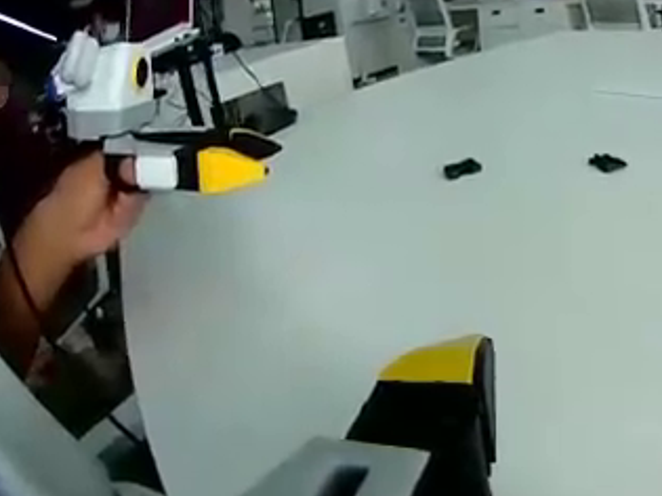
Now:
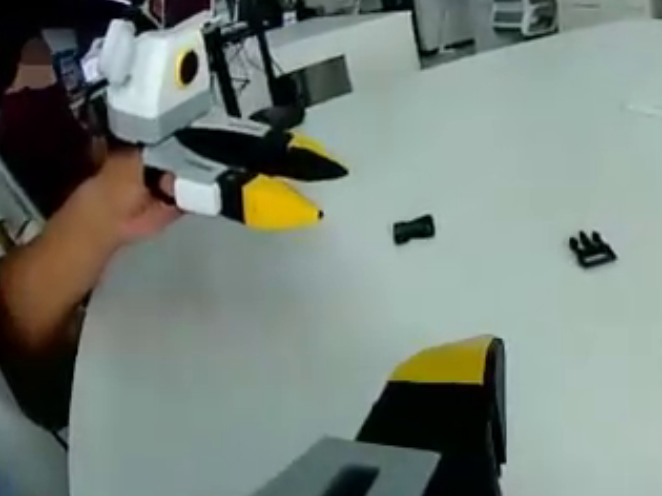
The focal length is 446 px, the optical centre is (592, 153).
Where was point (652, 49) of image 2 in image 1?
[595, 50]
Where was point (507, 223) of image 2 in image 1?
[534, 159]
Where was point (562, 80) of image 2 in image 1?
[528, 76]
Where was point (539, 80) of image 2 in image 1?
[507, 77]
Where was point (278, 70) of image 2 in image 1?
[221, 96]
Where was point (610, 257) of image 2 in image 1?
[622, 166]
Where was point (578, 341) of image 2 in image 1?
[620, 209]
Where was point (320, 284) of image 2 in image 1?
[391, 215]
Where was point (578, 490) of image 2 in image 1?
[658, 278]
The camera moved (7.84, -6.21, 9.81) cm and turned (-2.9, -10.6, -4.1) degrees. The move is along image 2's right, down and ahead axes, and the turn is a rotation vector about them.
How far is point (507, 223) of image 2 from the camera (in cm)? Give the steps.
In image 1: (534, 159)
Lens distortion: small
Corrected for the turn = (534, 159) rotated by (2.9, 10.6, 4.1) degrees = (617, 135)
Disparity in x = 617 - 507 = 110 px
Pixels from centre = 617 - 592 = 25 px
Depth = (focal length * move right - pixels from centre * move ahead) / disparity = (446 * 7.84 - 25 * 9.81) / 110 = (3496.64 - 245.25) / 110 = 3251.39 / 110 = 29.6 cm
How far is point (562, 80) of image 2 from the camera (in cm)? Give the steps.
In image 1: (528, 76)
Lens distortion: small
Corrected for the turn = (528, 76) rotated by (2.9, 10.6, 4.1) degrees = (617, 52)
Disparity in x = 617 - 562 = 55 px
Pixels from centre = 617 - 592 = 25 px
Depth = (focal length * move right - pixels from centre * move ahead) / disparity = (446 * 7.84 - 25 * 9.81) / 55 = (3496.64 - 245.25) / 55 = 3251.39 / 55 = 59.1 cm
